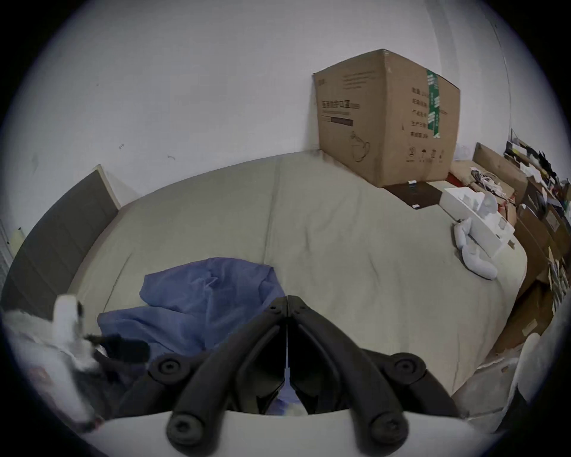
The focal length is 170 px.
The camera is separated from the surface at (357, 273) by 29.9 cm.
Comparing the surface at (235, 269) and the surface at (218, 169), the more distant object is the surface at (218, 169).
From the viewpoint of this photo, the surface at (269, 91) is 73.7 cm away.
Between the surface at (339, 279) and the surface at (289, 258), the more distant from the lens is the surface at (289, 258).
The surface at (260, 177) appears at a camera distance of 70.5 cm.
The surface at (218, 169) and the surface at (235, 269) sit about 80.2 cm from each other.
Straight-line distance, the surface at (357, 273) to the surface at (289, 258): 14.1 cm.
